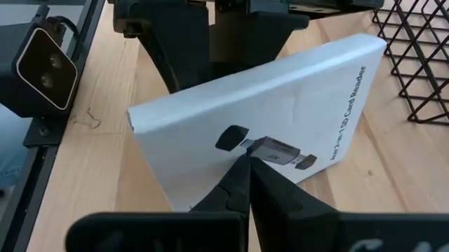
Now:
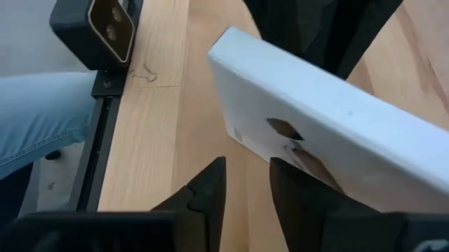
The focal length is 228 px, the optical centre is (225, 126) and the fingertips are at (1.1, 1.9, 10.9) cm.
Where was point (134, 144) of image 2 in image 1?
[70, 197]
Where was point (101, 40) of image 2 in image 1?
[33, 89]
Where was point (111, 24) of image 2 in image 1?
[48, 72]
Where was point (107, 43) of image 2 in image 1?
[40, 91]
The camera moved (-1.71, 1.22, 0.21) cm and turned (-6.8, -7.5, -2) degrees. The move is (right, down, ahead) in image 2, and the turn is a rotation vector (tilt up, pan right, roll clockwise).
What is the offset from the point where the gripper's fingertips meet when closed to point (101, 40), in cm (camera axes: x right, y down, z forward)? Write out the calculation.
Match in image 1: (33, 89)
Lens distortion: small
With the camera's turn undone = (33, 89) rotated by (6.8, 7.5, 2) degrees = (77, 60)
Disparity in x = 77 - 101 = -24 px
Pixels from centre = 77 - 225 = -148 px
Depth = (focal length * move right - pixels from centre * move ahead) / disparity = (228 * (-1.71) - (-148) * 0.21) / (-24) = (-389.88 - (-31.08)) / (-24) = -358.8 / (-24) = 15.0 cm
Right of the camera ~ -8.3 cm
Down from the camera ~ -5.8 cm
From the fingertips = (right, down, depth) - fingertips = (-8.3, -5.8, 15.0) - (1.1, 1.9, 10.9) = (-9.4, -7.7, 4.1) cm
Would closing now pinch that exact spot? no
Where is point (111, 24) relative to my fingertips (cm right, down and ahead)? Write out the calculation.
Match in image 1: (48, 72)
Lens distortion: small
With the camera's turn undone = (48, 72) rotated by (6.8, 7.5, 2) degrees = (89, 43)
Disparity in x = 89 - 111 = -22 px
Pixels from centre = 89 - 225 = -136 px
Depth = (focal length * move right - pixels from centre * move ahead) / disparity = (228 * (-1.71) - (-136) * 0.21) / (-22) = (-389.88 - (-28.56)) / (-22) = -361.32 / (-22) = 16.4 cm
Right of the camera = (x - centre x) * depth / focal length = (111 - 225) * 16.4 / 228 = -8.2 cm
Down from the camera = (y - centre y) * depth / focal length = (24 - 126) * 16.4 / 228 = -7.3 cm
From the fingertips = (right, down, depth) - fingertips = (-8.2, -7.3, 16.4) - (1.1, 1.9, 10.9) = (-9.3, -9.2, 5.5) cm
Would closing now pinch that exact spot? no
